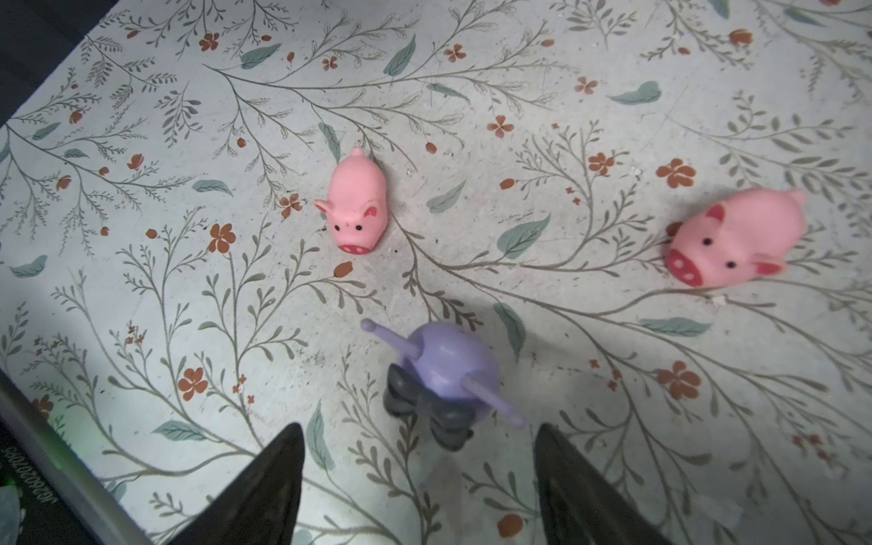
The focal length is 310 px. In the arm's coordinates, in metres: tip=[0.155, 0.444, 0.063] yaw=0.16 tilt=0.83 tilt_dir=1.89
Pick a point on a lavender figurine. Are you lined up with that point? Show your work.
Lavender figurine: pixel (443, 381)
Spot straight below the gripper: (435, 421)
Offset right in the picture ~ 0.009 m
Offset up in the picture ~ 0.016 m
Picture right, in the arm's axes = (cos(yaw), sin(yaw)) = (cos(0.16), sin(0.16)) = (0.987, 0.159)
Picture up, in the arm's axes = (-sin(yaw), cos(yaw)) = (-0.159, 0.987)
Move = offset right * picture right + offset up * picture up = 0.009 * (0.987, 0.159) + 0.016 * (-0.159, 0.987) = (0.006, 0.017) m
New position = tip + move = (0.155, 0.444) + (0.006, 0.017) = (0.161, 0.461) m
Distance to move = sqrt(0.006**2 + 0.017**2) = 0.018 m
Lined up (within 0.02 m)? 0.018 < 0.02, so yes
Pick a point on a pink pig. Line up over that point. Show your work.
Pink pig: pixel (734, 243)
Spot straight below the gripper: (435, 421)
Offset right in the picture ~ 0.124 m
Offset up in the picture ~ 0.063 m
Picture right, in the arm's axes = (cos(yaw), sin(yaw)) = (cos(0.16), sin(0.16)) = (0.987, 0.159)
Picture up, in the arm's axes = (-sin(yaw), cos(yaw)) = (-0.159, 0.987)
Move = offset right * picture right + offset up * picture up = 0.124 * (0.987, 0.159) + 0.063 * (-0.159, 0.987) = (0.112, 0.082) m
New position = tip + move = (0.155, 0.444) + (0.112, 0.082) = (0.267, 0.526) m
Distance to move = sqrt(0.112**2 + 0.082**2) = 0.139 m
Lined up to begin with (within 0.02 m)? 0.139 >= 0.02, so no
